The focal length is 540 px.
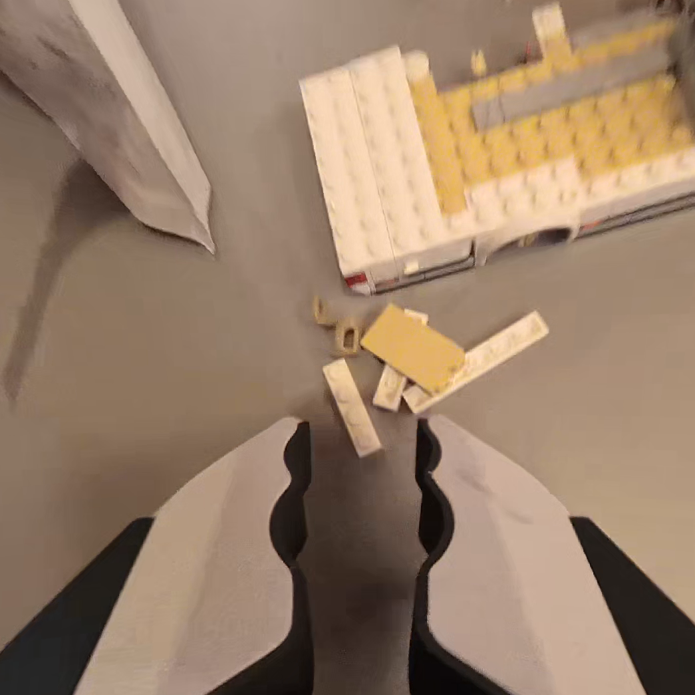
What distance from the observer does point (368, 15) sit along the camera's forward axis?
21.9 centimetres

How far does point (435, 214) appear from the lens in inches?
6.53

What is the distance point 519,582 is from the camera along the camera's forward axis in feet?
0.243

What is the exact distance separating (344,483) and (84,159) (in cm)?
15.9

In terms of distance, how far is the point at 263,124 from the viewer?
21.5 cm

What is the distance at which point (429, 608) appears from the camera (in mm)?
70

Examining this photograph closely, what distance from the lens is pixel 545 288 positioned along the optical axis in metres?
0.176

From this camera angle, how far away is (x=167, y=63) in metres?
0.232

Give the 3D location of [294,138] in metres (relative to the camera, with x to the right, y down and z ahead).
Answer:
(-0.017, -0.069, 0.211)

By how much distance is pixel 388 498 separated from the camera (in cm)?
16.4

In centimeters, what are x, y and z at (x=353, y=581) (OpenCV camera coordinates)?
(0.2, 7.5, 15.8)

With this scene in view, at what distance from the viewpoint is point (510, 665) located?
61 mm

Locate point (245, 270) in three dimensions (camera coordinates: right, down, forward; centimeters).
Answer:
(-3.5, -2.4, 19.9)
